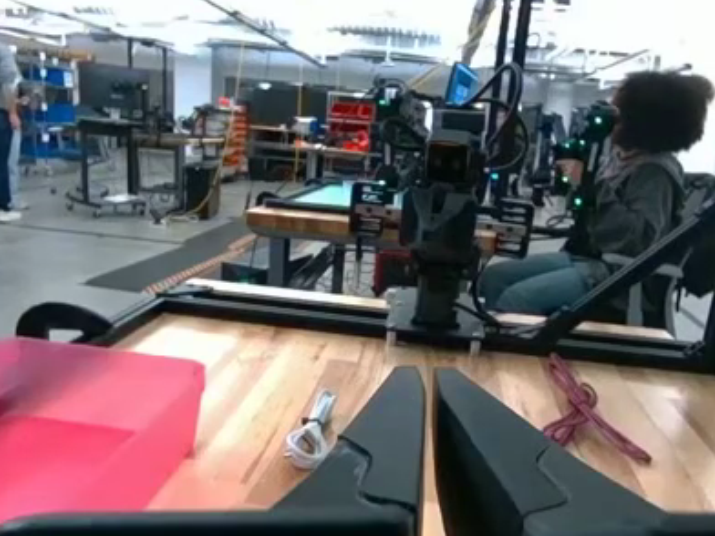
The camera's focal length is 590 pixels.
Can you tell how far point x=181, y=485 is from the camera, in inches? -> Approximately 16.5 inches.
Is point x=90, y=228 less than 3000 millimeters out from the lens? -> no
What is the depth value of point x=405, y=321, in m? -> The depth is 0.747 meters.
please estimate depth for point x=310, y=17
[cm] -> That's 453.9 centimeters.
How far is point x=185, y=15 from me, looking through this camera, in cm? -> It's about 474.5 centimeters away.
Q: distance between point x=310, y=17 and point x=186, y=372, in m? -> Roughly 4.522 meters.
